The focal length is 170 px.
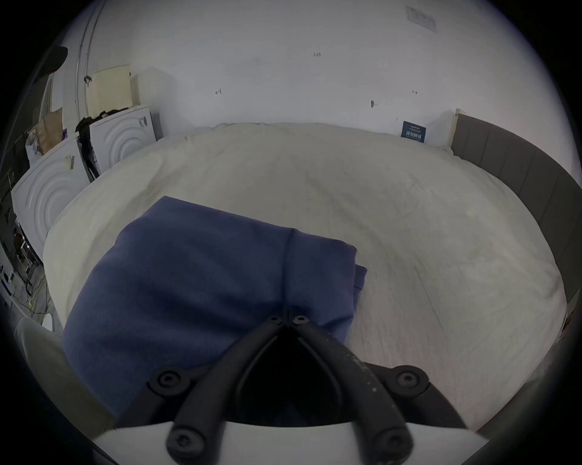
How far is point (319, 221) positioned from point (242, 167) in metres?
0.194

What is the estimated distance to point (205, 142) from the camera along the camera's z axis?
50.5 centimetres

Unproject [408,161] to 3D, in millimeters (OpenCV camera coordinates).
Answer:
(318, -194, 372)

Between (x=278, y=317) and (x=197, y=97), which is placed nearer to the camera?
(x=278, y=317)

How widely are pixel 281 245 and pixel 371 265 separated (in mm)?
88

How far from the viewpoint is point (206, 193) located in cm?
23.2

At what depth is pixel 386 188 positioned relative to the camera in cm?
25.0

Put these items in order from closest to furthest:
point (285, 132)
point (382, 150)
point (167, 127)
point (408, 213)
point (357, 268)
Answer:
point (357, 268), point (408, 213), point (382, 150), point (285, 132), point (167, 127)

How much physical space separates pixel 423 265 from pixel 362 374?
14.9 centimetres

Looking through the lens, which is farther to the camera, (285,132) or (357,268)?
(285,132)

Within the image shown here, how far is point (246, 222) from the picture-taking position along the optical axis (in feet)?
0.414

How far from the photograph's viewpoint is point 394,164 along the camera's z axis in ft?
1.119

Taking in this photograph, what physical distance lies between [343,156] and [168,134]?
59.56 inches

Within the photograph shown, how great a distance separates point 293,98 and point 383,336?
45.35 inches

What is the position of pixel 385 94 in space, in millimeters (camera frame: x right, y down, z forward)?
(559, -825, 702)

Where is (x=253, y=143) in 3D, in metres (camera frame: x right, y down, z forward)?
(-0.106, -0.249, 0.431)

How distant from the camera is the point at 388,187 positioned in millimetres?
251

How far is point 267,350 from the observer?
0.213ft

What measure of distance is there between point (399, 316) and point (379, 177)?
0.815 feet

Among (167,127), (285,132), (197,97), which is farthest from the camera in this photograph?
(167,127)

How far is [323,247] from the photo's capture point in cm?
11.7

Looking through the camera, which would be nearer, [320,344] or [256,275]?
[320,344]

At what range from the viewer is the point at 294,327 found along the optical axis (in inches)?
3.16
